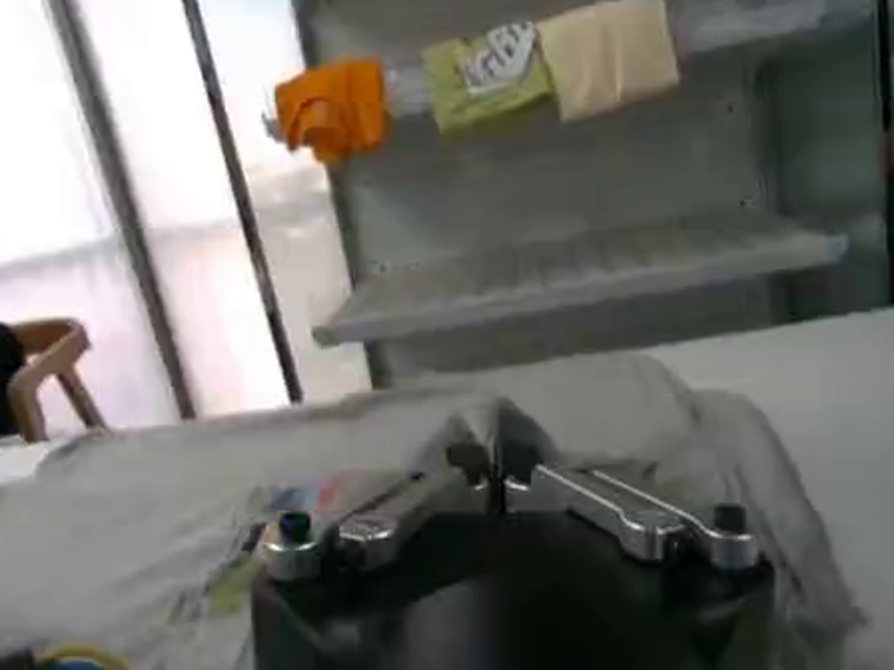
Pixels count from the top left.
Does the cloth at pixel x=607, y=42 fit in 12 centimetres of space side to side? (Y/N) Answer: N.
